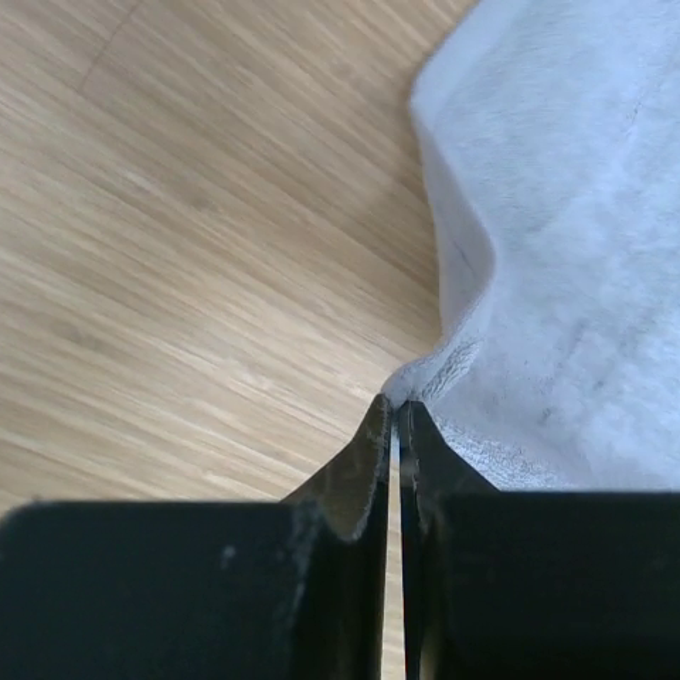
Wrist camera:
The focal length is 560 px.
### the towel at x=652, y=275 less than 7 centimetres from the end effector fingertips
No.

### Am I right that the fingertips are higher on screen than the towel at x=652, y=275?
No.

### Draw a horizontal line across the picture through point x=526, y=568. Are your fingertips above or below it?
Above.

